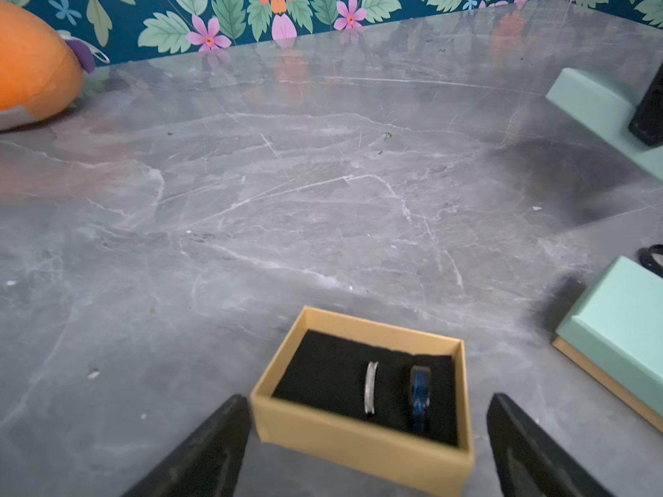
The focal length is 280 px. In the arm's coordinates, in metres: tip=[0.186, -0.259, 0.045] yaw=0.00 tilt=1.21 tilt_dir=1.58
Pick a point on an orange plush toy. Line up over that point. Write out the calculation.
Orange plush toy: pixel (45, 68)
Where the gripper would land: (374, 419)
Gap right in the image ≈ -0.317 m
Gap up in the image ≈ 0.278 m
Image right, in the arm's axes = (cos(yaw), sin(yaw)) = (cos(0.00), sin(0.00)) = (1.000, 0.000)
Image up, in the arm's axes = (-sin(yaw), cos(yaw)) = (0.000, 1.000)
Move = gap right · image right + gap up · image up = -0.317 · (1.000, 0.000) + 0.278 · (0.000, 1.000) = (-0.317, 0.278) m
Goal = tip + move = (0.186, -0.259) + (-0.317, 0.278) = (-0.131, 0.019) m
Distance to move = √((-0.317)² + 0.278²) = 0.422 m
Lined up before the move (within 0.02 m)? 0.422 ≥ 0.02, so no
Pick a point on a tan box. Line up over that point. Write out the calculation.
Tan box: pixel (418, 463)
Where the gripper would land: (374, 419)
Gap right in the image ≈ 0.016 m
Gap up in the image ≈ -0.013 m
Image right, in the arm's axes = (cos(yaw), sin(yaw)) = (cos(0.00), sin(0.00)) = (1.000, 0.000)
Image up, in the arm's axes = (-sin(yaw), cos(yaw)) = (0.000, 1.000)
Move = gap right · image right + gap up · image up = 0.016 · (1.000, 0.000) + (-0.013) · (0.000, 1.000) = (0.016, -0.013) m
Goal = tip + move = (0.186, -0.259) + (0.016, -0.013) = (0.202, -0.272) m
Distance to move = √(0.016² + (-0.013)²) = 0.021 m
Lined up before the move (within 0.02 m)? 0.021 ≥ 0.02, so no
